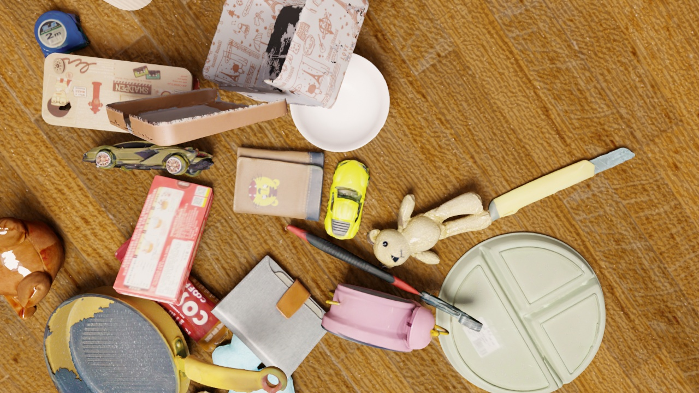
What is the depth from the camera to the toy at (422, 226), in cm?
63.8
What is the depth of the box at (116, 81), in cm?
62.5
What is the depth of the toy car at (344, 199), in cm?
65.1
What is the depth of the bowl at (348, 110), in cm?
62.3
